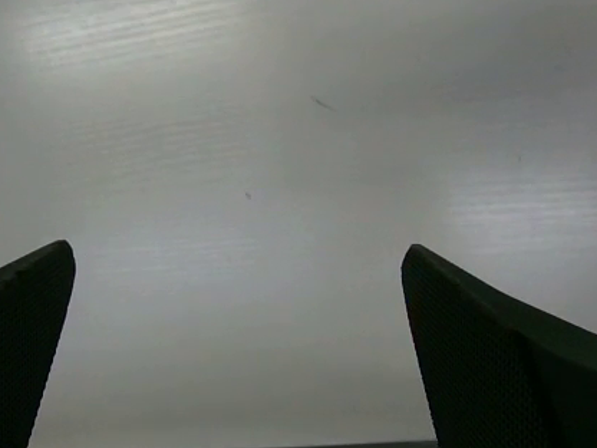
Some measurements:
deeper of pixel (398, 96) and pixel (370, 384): Pixel (370, 384).
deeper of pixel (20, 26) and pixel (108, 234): Pixel (108, 234).
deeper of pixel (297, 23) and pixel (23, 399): Pixel (297, 23).
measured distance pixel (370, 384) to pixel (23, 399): 0.304 m.
